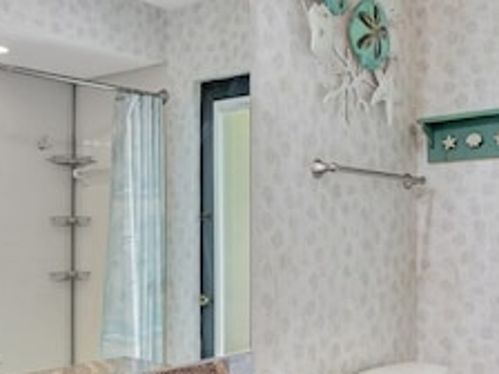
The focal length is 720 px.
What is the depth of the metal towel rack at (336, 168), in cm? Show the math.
Opposite edges: (309, 167), (426, 184)
Real size ≈ 38.6 cm
Size in pixels = √((426 − 309)² + (184 − 167)²) = 118 px
Depth = focal length × real size / size in pixels = 720 × 38.6 / 118 = 235.5 cm
